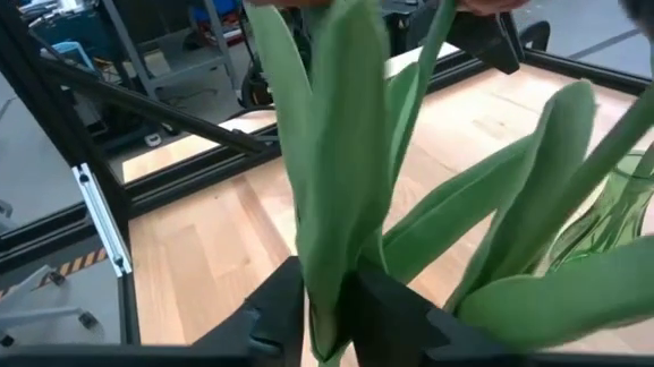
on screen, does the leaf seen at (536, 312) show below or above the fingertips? The leaf seen at (536, 312) appears below the fingertips in the image.
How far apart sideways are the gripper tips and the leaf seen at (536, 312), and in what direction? Maybe 39 millimeters to the right.
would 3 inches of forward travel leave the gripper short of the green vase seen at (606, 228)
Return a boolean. true
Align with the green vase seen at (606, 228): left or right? The green vase seen at (606, 228)? right.
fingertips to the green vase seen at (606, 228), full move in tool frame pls Move 233 millimeters to the right, 59 millimeters down and 161 millimeters forward.
